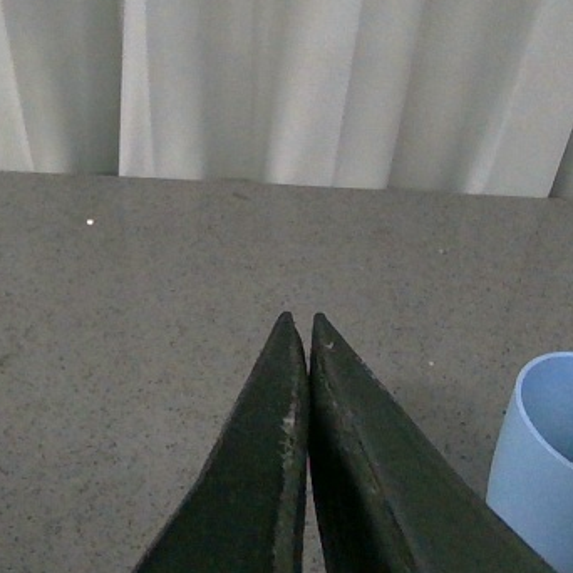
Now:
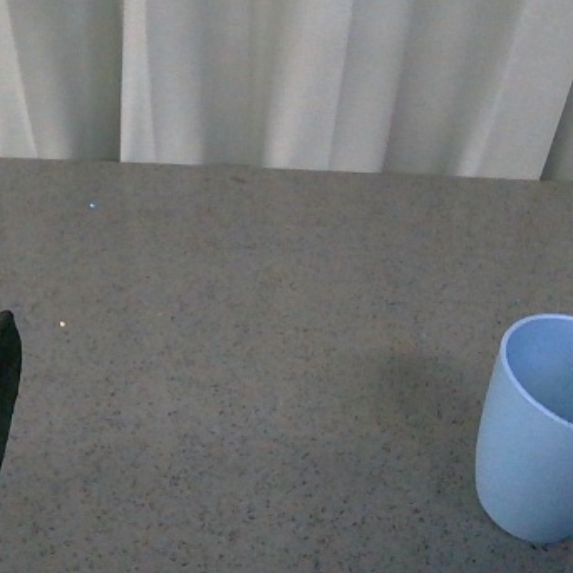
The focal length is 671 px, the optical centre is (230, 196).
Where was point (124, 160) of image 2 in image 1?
[123, 174]
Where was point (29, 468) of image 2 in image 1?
[20, 505]
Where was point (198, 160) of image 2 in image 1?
[198, 174]
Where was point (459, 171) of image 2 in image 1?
[466, 188]
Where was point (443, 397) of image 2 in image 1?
[451, 430]
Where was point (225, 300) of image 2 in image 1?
[225, 324]
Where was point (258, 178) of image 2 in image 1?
[260, 194]
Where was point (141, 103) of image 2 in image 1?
[141, 116]
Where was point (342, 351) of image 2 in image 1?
hidden
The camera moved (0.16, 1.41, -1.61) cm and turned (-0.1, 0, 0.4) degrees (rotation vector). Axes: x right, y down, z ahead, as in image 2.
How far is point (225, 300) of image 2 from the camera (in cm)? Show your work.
In image 1: (225, 324)
Lens distortion: small
With the camera's turn undone = (225, 324) rotated by (0.1, 0, -0.4) degrees = (226, 323)
Shift in y = 323 - 300 = 23 px
Pixels from centre = 323 - 196 = 127 px
Depth = (focal length * move down - pixels from centre * move ahead) / shift = (671 * 1.41 - 127 * (-1.61)) / 23 = (946.11 - (-204.47)) / 23 = 1150.58 / 23 = 50.0 cm
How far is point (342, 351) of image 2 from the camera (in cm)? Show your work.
In image 1: hidden, so can't triangulate
Estimated depth: about 46.3 cm
